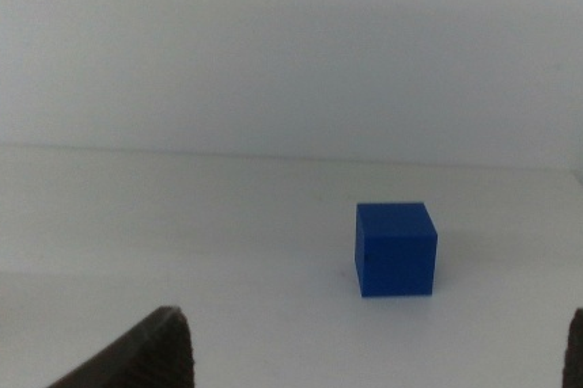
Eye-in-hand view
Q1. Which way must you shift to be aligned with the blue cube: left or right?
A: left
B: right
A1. B

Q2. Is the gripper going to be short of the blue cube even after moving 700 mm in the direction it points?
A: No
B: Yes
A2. A

